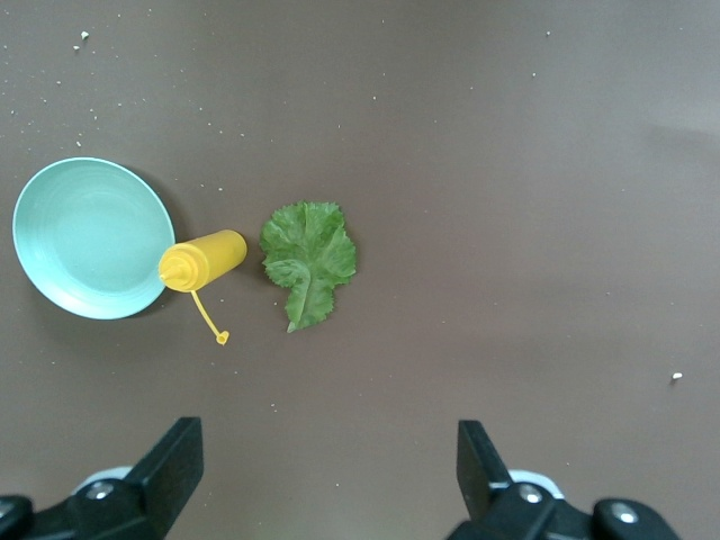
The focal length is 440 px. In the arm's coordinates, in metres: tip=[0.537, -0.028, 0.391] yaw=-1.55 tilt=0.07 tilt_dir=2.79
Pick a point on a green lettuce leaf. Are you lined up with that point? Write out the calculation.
Green lettuce leaf: at (306, 244)
Going straight down, the gripper lands at: (359, 262)
Error right in the image ≈ -0.065 m
Error up in the image ≈ 0.024 m
Image right, in the arm's axes = (cos(yaw), sin(yaw)) = (cos(-1.55), sin(-1.55)) = (0.021, -1.000)
Image up, in the arm's axes = (-sin(yaw), cos(yaw)) = (1.000, 0.021)
Move = error right × image right + error up × image up = -0.065 × (0.021, -1.000) + 0.024 × (1.000, 0.021) = (0.023, 0.066) m
Goal = tip + move = (0.537, -0.028) + (0.023, 0.066) = (0.560, 0.038) m
Distance to move = √(0.023² + 0.066²) = 0.070 m
Lined up (within 0.02 m)? 0.070 ≥ 0.02, so no
